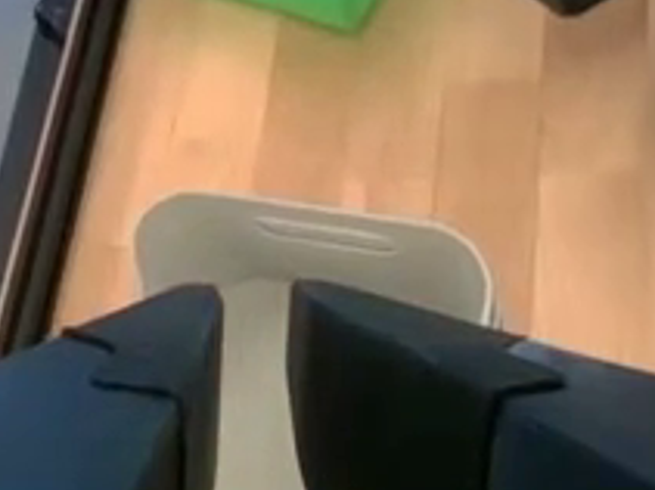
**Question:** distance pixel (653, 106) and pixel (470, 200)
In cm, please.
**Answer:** It's about 9.6 cm.

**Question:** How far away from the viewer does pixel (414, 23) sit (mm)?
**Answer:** Depth: 558 mm.

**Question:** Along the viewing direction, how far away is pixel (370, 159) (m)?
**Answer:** About 0.533 m.

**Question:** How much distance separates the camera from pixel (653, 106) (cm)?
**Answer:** That's 50.5 cm.

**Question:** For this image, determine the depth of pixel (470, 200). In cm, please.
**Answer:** Approximately 51.1 cm.

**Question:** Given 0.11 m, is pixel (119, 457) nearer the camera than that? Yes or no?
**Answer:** Yes

